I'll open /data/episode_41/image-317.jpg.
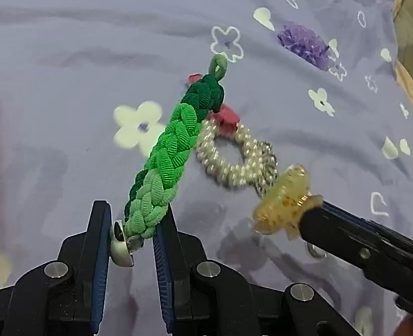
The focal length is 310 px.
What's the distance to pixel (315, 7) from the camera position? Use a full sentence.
Relative to the camera, pixel (315, 7) sits at a depth of 517 mm.
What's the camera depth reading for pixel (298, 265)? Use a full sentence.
Pixel (298, 265) is at a depth of 230 mm.
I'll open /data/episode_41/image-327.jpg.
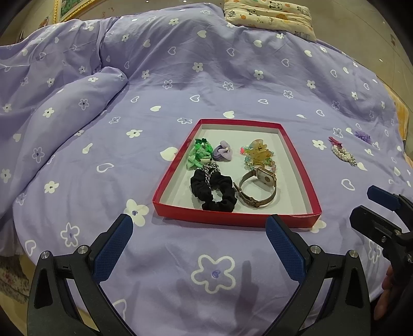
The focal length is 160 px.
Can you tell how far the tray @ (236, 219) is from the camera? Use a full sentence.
The distance between the lens and the tray @ (236, 219) is 168 mm.
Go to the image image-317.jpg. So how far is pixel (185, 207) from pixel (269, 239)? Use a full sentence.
Measured in 3D, the distance from pixel (185, 207) to pixel (269, 239) is 74 mm.
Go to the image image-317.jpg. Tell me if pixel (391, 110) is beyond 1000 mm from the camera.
No
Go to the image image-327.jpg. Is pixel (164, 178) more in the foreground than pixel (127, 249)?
No
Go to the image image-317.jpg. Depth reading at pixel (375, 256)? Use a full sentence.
Pixel (375, 256) sits 138 mm from the camera.
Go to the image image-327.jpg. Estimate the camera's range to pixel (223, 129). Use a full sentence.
Pixel (223, 129) has a depth from the camera of 403 mm.
